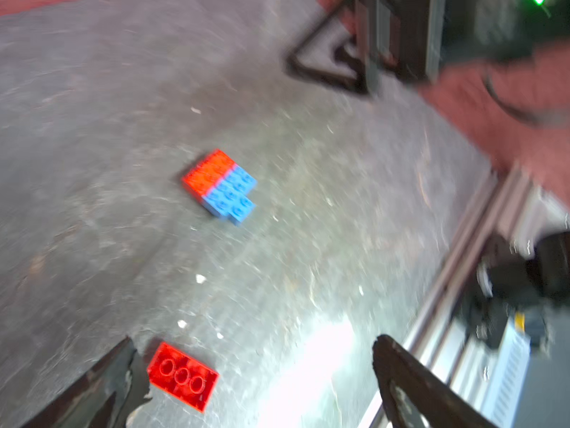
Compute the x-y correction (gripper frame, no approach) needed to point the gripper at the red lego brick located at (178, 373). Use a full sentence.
Lining the jaws up with the red lego brick located at (178, 373) requires a translation of 7.4 centimetres left and 14.5 centimetres down.
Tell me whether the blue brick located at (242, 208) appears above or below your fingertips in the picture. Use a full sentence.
In the picture, the blue brick located at (242, 208) is above the fingertips.
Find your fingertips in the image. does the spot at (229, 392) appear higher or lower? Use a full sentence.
The spot at (229, 392) is lower in the image.
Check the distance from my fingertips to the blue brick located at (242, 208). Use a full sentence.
The blue brick located at (242, 208) is located 22.0 centimetres from the end effector's fingertips.
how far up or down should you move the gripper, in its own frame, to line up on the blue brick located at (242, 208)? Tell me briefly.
Move the gripper 4.7 centimetres down.
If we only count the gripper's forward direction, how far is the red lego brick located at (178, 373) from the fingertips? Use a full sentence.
Along where the gripper points, the separation between its tips and the red lego brick located at (178, 373) is 7.8 centimetres.
